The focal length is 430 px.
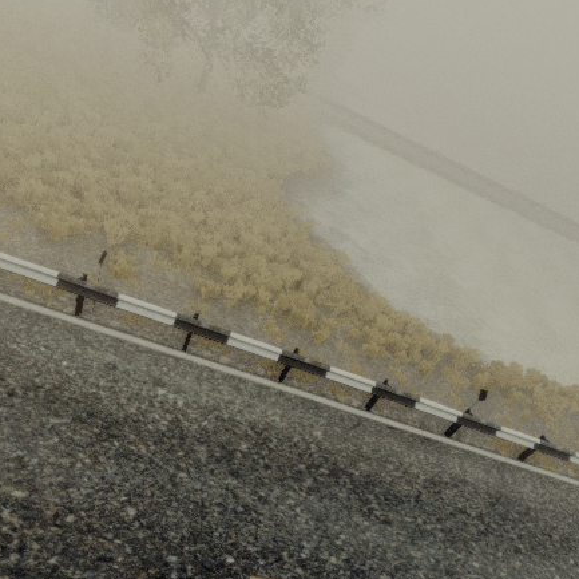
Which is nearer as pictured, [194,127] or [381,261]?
[381,261]

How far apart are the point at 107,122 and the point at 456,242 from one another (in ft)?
58.3

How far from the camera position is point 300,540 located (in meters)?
5.93

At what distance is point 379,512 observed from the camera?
6791 mm

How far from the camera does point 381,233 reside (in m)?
19.4

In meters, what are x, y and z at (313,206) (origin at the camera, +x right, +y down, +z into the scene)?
(1.08, -3.50, 18.33)

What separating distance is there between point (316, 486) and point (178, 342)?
12.4 feet

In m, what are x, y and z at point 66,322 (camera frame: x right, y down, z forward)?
(-3.88, 0.60, 7.67)

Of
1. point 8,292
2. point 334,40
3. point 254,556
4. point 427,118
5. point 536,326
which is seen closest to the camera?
point 254,556

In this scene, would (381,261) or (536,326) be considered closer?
(381,261)

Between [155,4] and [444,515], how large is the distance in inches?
762

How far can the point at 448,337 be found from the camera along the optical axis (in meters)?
12.7

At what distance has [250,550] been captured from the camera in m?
5.58

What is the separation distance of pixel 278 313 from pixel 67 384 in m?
5.09

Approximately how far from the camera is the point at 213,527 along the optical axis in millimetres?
5648

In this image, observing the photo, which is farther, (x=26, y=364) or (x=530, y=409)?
(x=530, y=409)

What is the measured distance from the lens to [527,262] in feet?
87.7

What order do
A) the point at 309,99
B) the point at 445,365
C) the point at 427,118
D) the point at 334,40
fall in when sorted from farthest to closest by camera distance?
the point at 427,118 → the point at 334,40 → the point at 309,99 → the point at 445,365

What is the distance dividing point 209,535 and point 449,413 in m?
5.42

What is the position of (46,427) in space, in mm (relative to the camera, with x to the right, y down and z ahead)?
(-3307, 1892, 5937)

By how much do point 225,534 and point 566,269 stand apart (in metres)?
32.7

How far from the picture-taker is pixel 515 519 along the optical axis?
7819 mm

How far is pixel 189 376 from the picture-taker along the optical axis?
7.71 meters
